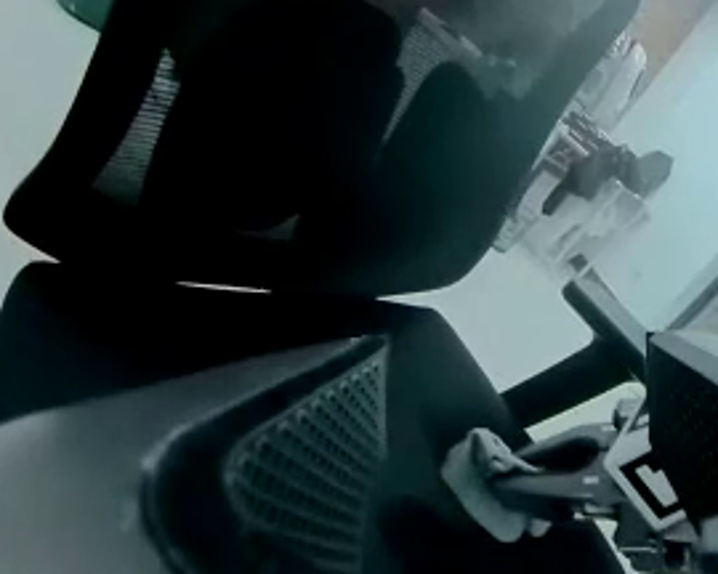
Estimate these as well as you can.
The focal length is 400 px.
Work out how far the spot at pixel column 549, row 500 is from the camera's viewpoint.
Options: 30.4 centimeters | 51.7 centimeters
30.4 centimeters

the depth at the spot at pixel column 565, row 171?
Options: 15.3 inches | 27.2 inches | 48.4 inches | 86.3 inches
86.3 inches

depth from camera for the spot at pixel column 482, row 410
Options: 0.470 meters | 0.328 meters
0.470 meters

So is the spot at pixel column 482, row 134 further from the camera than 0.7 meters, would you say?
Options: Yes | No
No

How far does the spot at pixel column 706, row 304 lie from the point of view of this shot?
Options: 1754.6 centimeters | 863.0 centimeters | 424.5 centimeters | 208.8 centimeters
208.8 centimeters

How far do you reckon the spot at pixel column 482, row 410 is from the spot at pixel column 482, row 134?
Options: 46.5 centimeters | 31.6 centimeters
31.6 centimeters

